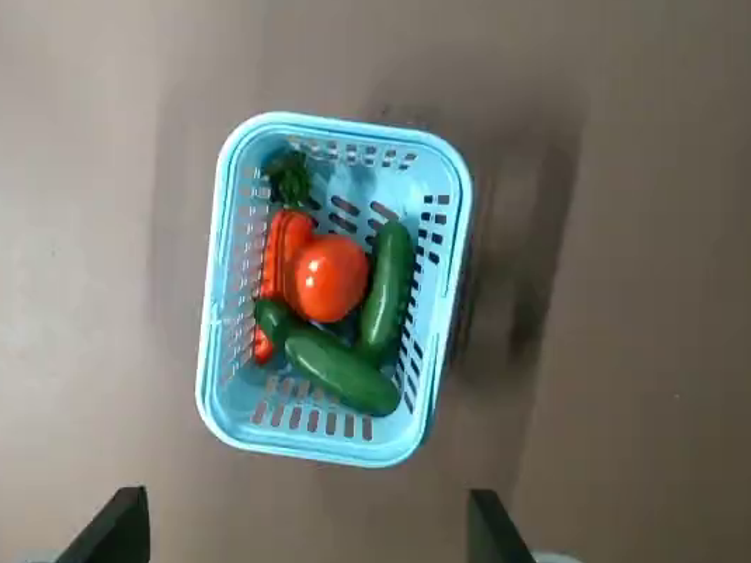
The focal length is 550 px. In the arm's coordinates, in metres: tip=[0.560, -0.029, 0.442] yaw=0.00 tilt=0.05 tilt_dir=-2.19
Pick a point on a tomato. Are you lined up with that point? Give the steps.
Tomato: pixel (330, 277)
Spot straight below the gripper: (346, 299)
Offset right in the picture ≈ -0.014 m
Offset up in the picture ≈ 0.023 m
Picture right, in the arm's axes = (cos(yaw), sin(yaw)) = (cos(0.00), sin(0.00)) = (1.000, 0.000)
Picture up, in the arm's axes = (-sin(yaw), cos(yaw)) = (0.000, 1.000)
Move = offset right * picture right + offset up * picture up = -0.014 * (1.000, 0.000) + 0.023 * (0.000, 1.000) = (-0.014, 0.023) m
Goal = tip + move = (0.560, -0.029) + (-0.014, 0.023) = (0.546, -0.006) m
Distance to move = sqrt((-0.014)^2 + 0.023^2) = 0.027 m
Lined up (within 0.02 m)? 0.027 >= 0.02, so no
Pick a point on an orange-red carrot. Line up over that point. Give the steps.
Orange-red carrot: pixel (278, 261)
Spot straight below the gripper: (346, 299)
Offset right in the picture ≈ -0.067 m
Offset up in the picture ≈ 0.035 m
Picture right, in the arm's axes = (cos(yaw), sin(yaw)) = (cos(0.00), sin(0.00)) = (1.000, 0.000)
Picture up, in the arm's axes = (-sin(yaw), cos(yaw)) = (0.000, 1.000)
Move = offset right * picture right + offset up * picture up = -0.067 * (1.000, 0.000) + 0.035 * (0.000, 1.000) = (-0.067, 0.035) m
Goal = tip + move = (0.560, -0.029) + (-0.067, 0.035) = (0.493, 0.006) m
Distance to move = sqrt((-0.067)^2 + 0.035^2) = 0.076 m
Already lined up (within 0.02 m)? 0.076 >= 0.02, so no
